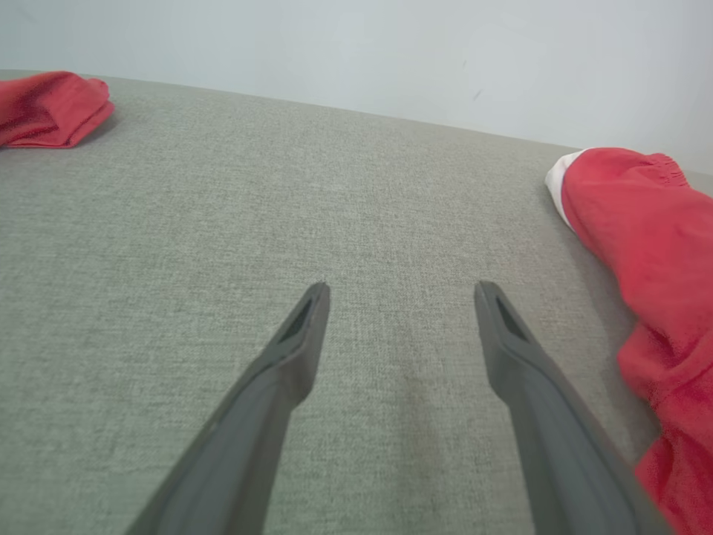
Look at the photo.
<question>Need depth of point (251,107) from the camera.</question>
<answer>32.8 cm</answer>
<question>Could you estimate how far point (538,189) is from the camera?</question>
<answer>27.8 cm</answer>
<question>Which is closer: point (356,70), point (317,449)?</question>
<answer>Point (317,449)</answer>
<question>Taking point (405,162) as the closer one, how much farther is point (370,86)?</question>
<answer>25.1 cm</answer>
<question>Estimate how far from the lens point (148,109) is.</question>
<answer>29.4 cm</answer>
